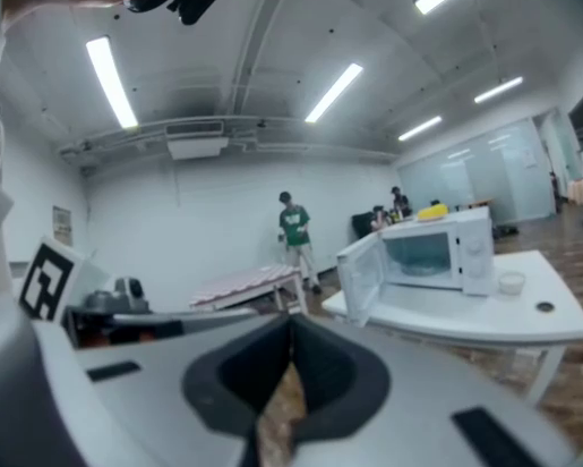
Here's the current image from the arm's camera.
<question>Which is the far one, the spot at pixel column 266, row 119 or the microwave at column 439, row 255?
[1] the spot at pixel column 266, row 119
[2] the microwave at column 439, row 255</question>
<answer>[1] the spot at pixel column 266, row 119</answer>
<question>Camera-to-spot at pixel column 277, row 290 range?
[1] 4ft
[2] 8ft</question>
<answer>[2] 8ft</answer>
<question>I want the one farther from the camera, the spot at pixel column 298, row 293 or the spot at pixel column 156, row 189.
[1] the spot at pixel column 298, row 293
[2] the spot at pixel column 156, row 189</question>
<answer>[2] the spot at pixel column 156, row 189</answer>
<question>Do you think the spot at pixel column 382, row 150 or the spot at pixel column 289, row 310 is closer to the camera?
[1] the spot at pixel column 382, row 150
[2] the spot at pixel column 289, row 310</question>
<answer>[2] the spot at pixel column 289, row 310</answer>
